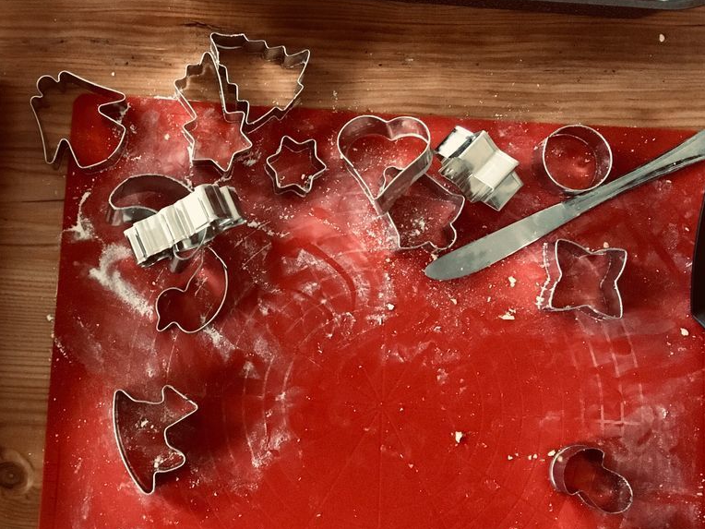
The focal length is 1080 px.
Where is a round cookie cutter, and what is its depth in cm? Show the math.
Location: (589, 147)
Edges: (538, 165), (610, 150)
Size in pixels = √((610 - 538)² + (165 - 150)²) = 74 px
Physical size ≈ 4.2 cm
Distance = focal length · physical size / size in pixels = 1080 · 4.2 / 74 = 61.3 cm
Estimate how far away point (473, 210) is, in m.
0.619
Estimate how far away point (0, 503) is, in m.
0.599
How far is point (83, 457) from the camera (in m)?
0.600
